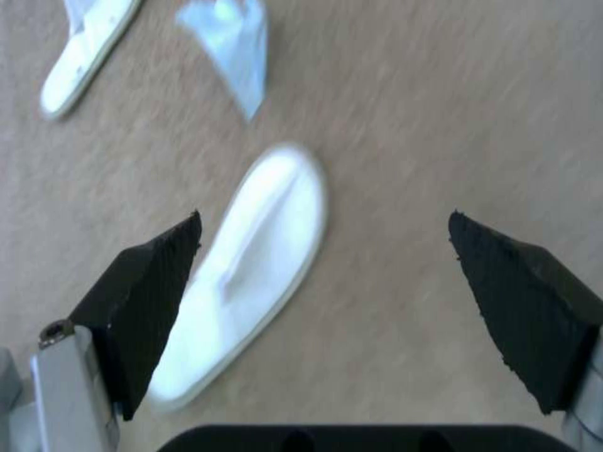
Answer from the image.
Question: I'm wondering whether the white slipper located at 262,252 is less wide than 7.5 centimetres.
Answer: No.

